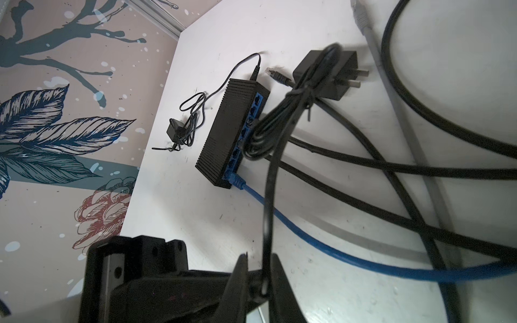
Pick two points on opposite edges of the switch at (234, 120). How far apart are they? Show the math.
Actual size ≈ 14.0 cm
Edges: (210, 181), (252, 80)
Apparent size = √((252 - 210)² + (181 - 80)²) = 109 px
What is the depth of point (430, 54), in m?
0.14
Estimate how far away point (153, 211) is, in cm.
41.9
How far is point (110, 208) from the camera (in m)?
0.57
